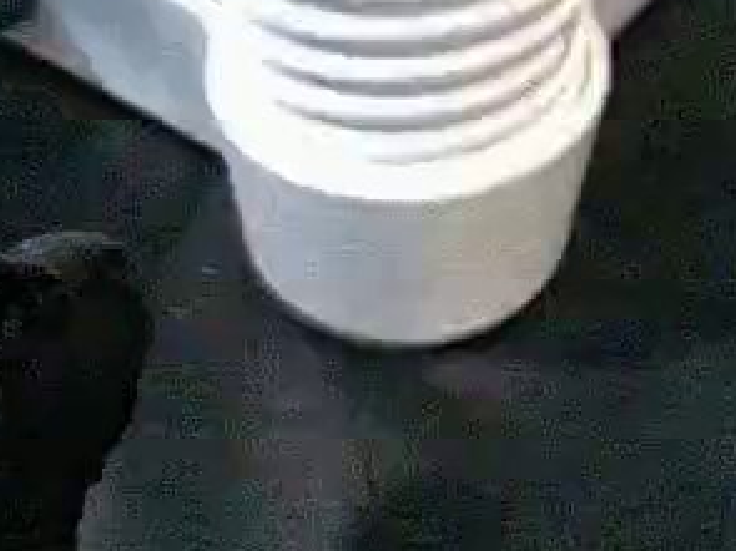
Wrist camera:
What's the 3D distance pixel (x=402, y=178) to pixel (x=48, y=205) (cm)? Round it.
8

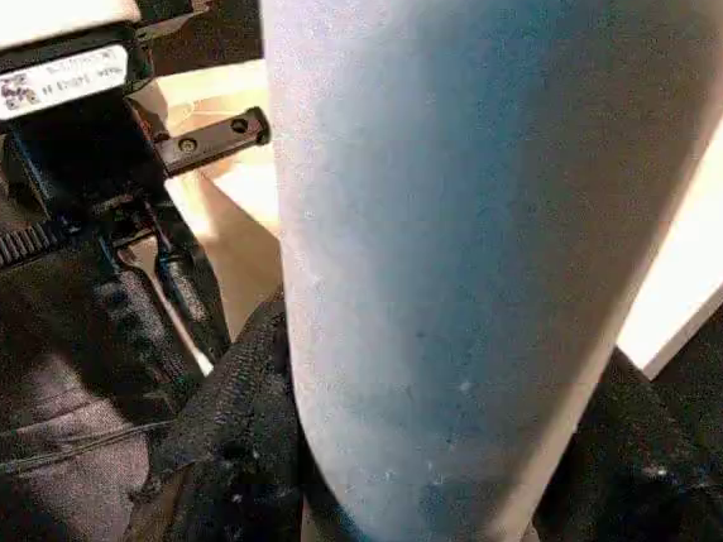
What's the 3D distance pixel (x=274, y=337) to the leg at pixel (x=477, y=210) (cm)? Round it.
5

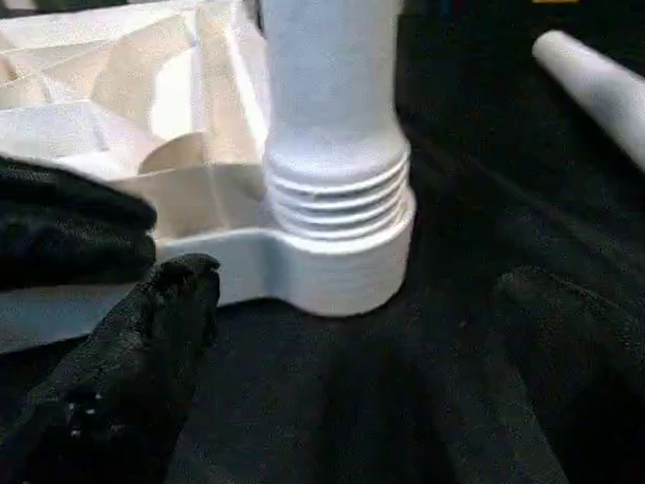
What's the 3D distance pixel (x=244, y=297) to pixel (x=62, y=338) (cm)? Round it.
7

